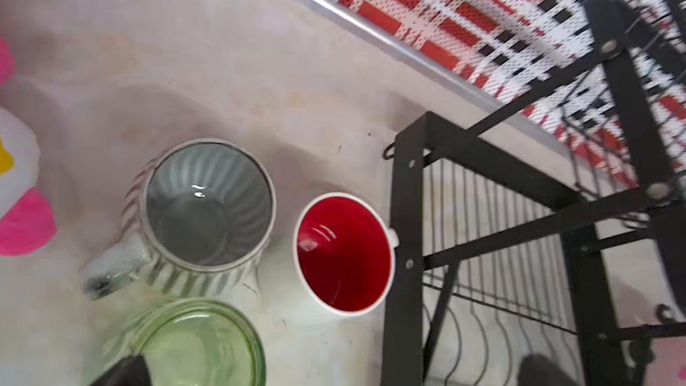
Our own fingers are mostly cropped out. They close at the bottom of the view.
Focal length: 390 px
I need to move sideways to line up with the ribbed mug at <207, 205>, and the move is 94 millimeters left.
The red mug at <343, 252> lies ahead of the gripper tips, along the gripper axis, by 200 millimeters.
The red mug at <343, 252> is positioned to the gripper's right.
Relative to the camera, the ribbed mug at <207, 205> sits at a depth of 301 millimeters.
